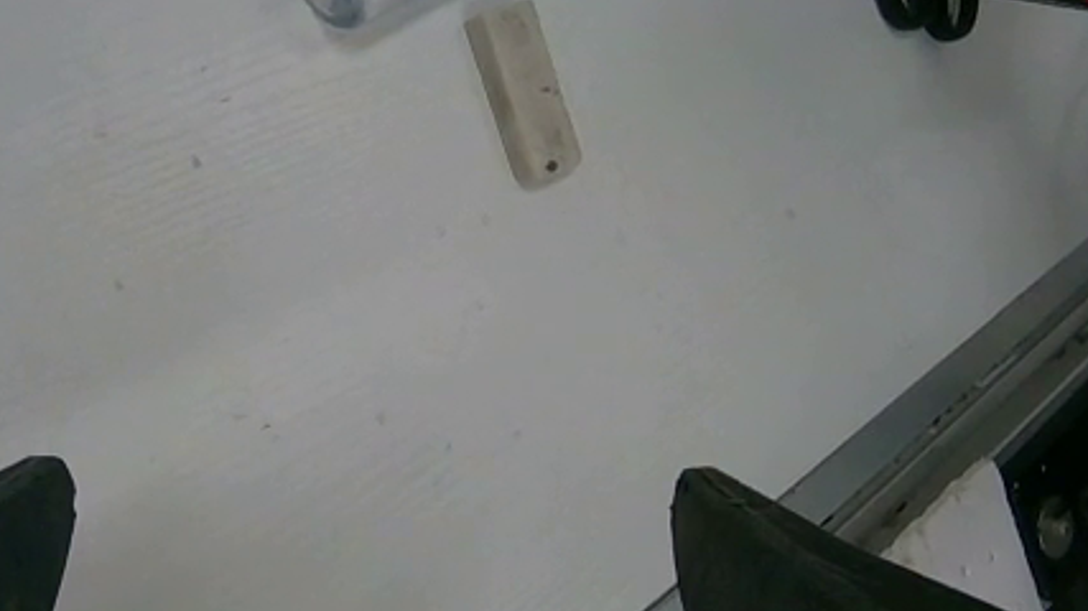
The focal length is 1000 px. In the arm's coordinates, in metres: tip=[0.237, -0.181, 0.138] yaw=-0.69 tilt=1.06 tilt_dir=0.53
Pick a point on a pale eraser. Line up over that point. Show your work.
Pale eraser: pixel (505, 36)
Where the gripper would land: (133, 465)
Gap right in the picture: about 0.105 m
Gap up in the picture: about 0.130 m
Picture right, in the arm's axes = (cos(yaw), sin(yaw)) = (cos(-0.69), sin(-0.69)) = (0.771, -0.637)
Picture up, in the arm's axes = (-sin(yaw), cos(yaw)) = (0.637, 0.771)
Move = gap right * picture right + gap up * picture up = 0.105 * (0.771, -0.637) + 0.130 * (0.637, 0.771) = (0.164, 0.033) m
Goal = tip + move = (0.237, -0.181) + (0.164, 0.033) = (0.401, -0.148) m
Distance to move = sqrt(0.164^2 + 0.033^2) = 0.167 m
Lined up before moving (within 0.02 m)? 0.167 >= 0.02, so no
